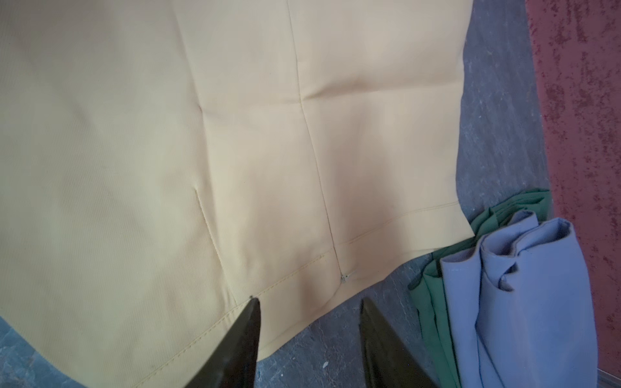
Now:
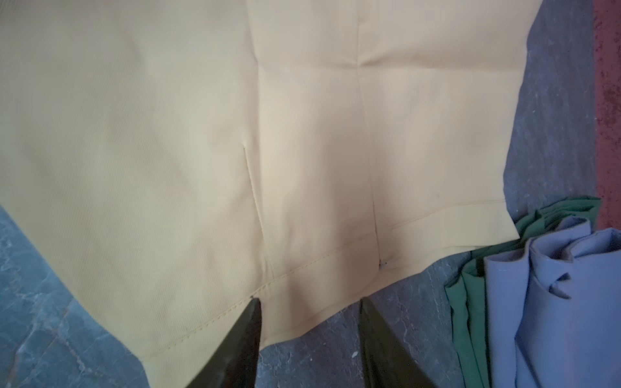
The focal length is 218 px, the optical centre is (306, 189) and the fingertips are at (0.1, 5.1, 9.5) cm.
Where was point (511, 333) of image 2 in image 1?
[471, 327]
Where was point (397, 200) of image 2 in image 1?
[352, 217]
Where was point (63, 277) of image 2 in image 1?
[24, 335]
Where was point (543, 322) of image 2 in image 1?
[494, 315]
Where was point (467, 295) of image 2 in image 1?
[430, 294]
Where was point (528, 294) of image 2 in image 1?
[482, 289]
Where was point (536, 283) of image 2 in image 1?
[486, 279]
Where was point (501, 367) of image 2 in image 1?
[465, 360]
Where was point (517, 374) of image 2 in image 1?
[479, 365]
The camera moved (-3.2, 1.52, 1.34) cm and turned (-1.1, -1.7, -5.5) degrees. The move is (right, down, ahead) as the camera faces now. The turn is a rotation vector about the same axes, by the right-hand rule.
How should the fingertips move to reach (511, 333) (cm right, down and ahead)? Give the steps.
Match in image 1: (471, 327)
Lens distortion: small
Without the rotation = (471, 327) rotated by (1.1, 1.7, 5.5) degrees = (465, 340)
Shift in x = 465 - 511 = -46 px
Pixels from centre = 465 - 306 = 159 px
Depth = (focal length · move right - pixels from centre · move ahead) / shift = (218 · (-3.2) - 159 · 1.34) / (-46) = (-697.6 - 213.06) / (-46) = -910.66 / (-46) = 19.8 cm
Right of the camera ≈ 18.7 cm
Down from the camera ≈ 12.2 cm
From the fingertips = (right, down, depth) - fingertips = (18.7, 12.2, 19.8) - (0.1, 5.1, 9.5) = (18.6, 7.1, 10.3) cm
Would closing now pinch that exact spot? no
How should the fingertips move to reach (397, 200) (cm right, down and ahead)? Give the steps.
Match in image 1: (352, 217)
Lens distortion: small
Without the rotation = (352, 217) rotated by (1.1, 1.7, 5.5) degrees = (356, 218)
Shift in x = 356 - 397 = -41 px
Pixels from centre = 356 - 306 = 50 px
Depth = (focal length · move right - pixels from centre · move ahead) / shift = (218 · (-3.2) - 50 · 1.34) / (-41) = (-697.6 - 67) / (-41) = -764.6 / (-41) = 18.6 cm
Right of the camera = (x - centre x) · depth / focal length = (397 - 306) · 18.6 / 218 = 7.8 cm
Down from the camera = (y - centre y) · depth / focal length = (200 - 189) · 18.6 / 218 = 0.9 cm
From the fingertips = (right, down, depth) - fingertips = (7.8, 0.9, 18.6) - (0.1, 5.1, 9.5) = (7.7, -4.2, 9.1) cm
Would closing now pinch that exact spot? no
